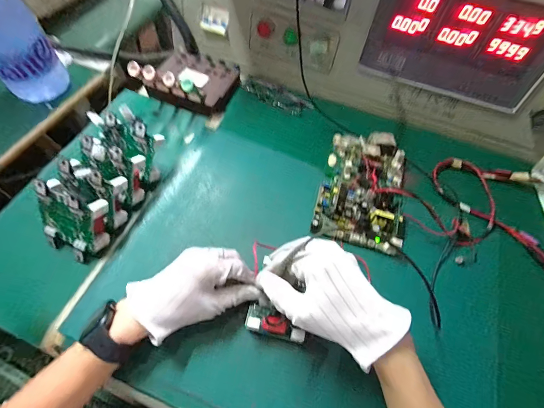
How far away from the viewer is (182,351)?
33.6 cm

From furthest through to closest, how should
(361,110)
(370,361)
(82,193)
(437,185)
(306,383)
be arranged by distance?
(361,110) > (437,185) > (82,193) > (306,383) > (370,361)

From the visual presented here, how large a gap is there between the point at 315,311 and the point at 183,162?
325 mm

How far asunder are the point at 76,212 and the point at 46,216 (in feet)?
0.213

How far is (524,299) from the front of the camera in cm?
37.6

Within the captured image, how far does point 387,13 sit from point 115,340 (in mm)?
566

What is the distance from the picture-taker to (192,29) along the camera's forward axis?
1.875 ft

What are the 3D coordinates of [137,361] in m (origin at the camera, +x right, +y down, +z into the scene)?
(-0.151, 0.177, 0.328)

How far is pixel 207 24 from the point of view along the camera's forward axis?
1.830 ft

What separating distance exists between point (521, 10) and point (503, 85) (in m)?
0.099

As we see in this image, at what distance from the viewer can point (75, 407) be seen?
301 mm

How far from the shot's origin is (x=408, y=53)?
47.5 centimetres

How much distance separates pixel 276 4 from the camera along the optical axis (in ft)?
1.615

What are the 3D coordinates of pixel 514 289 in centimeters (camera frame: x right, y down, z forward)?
(31.8, 11.2, 38.4)

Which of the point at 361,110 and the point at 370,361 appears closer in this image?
the point at 370,361

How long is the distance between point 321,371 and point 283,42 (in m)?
0.516

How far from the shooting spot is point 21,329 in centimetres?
41.4

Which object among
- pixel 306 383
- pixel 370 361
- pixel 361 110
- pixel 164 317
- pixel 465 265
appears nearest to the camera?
pixel 370 361

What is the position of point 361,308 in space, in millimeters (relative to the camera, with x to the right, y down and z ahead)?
(77, 91, 253)

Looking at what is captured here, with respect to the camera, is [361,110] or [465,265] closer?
[465,265]

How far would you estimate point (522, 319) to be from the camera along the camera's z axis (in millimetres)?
366

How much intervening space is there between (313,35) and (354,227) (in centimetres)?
32.9

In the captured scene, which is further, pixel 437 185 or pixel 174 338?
pixel 437 185
